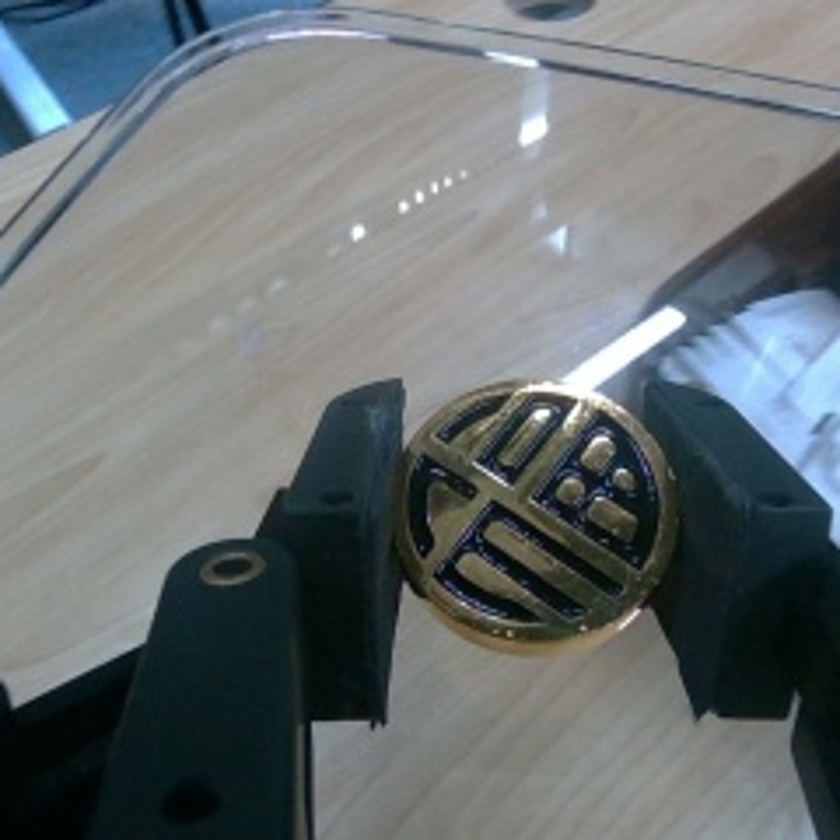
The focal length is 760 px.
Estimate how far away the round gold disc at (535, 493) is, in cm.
9.7
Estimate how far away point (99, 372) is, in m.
0.294
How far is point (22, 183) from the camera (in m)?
0.361
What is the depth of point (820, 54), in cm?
36.6
